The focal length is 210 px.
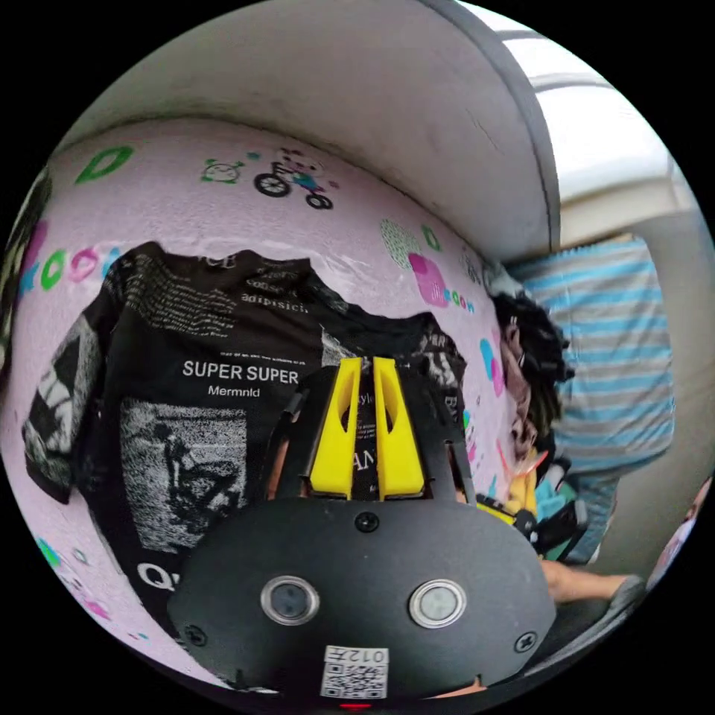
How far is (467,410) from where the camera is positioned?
0.390 m

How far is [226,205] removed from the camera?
0.537 ft

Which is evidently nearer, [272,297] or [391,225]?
[272,297]

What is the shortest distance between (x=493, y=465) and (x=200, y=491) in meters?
0.607

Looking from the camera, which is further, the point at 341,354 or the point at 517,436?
the point at 517,436

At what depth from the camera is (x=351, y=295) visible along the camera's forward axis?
252mm

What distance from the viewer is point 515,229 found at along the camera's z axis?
0.618 meters

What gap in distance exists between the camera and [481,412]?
1.441 ft

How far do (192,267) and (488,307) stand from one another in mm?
819

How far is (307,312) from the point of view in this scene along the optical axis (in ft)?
0.676

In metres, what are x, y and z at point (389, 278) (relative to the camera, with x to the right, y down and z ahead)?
(0.043, -0.130, 0.308)

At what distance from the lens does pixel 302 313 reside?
0.202 metres

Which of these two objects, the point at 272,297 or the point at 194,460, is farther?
the point at 272,297

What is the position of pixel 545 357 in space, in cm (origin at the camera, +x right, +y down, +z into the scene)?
(59.8, -1.7, 52.4)

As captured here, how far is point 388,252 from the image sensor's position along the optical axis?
0.325 m

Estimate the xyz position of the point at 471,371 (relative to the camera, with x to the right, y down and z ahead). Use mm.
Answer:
(251, 18, 440)

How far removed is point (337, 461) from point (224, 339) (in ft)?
0.451

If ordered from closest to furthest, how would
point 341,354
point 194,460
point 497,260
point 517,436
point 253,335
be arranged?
1. point 194,460
2. point 253,335
3. point 341,354
4. point 517,436
5. point 497,260

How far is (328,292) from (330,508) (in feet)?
0.715

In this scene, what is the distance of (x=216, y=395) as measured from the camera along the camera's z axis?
0.138 m

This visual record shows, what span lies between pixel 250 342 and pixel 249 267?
0.072 m

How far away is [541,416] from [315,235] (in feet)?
2.852

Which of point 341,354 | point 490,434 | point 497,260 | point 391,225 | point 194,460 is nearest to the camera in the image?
point 194,460
